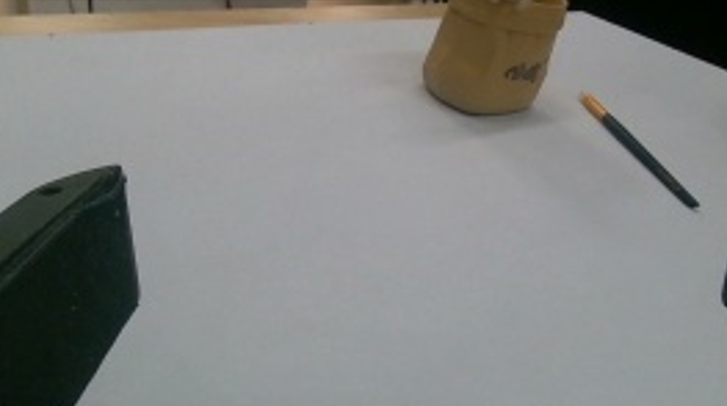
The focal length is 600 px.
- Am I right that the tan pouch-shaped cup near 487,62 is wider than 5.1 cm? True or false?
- true
